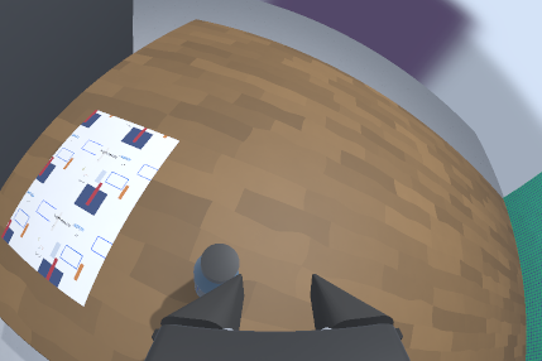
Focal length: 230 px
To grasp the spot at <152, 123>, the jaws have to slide left.
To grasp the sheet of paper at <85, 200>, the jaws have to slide left.
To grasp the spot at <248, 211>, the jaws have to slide left.
